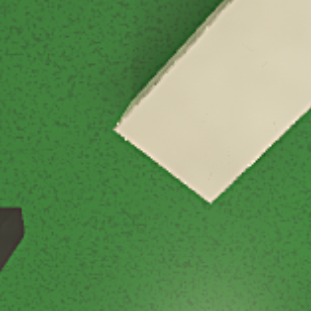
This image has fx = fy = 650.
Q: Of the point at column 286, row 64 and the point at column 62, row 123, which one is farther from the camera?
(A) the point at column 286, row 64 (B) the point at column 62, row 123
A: B
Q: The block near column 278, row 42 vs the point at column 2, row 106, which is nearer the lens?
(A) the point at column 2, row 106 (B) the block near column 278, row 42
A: B
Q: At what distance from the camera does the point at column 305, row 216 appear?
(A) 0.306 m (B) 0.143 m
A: A
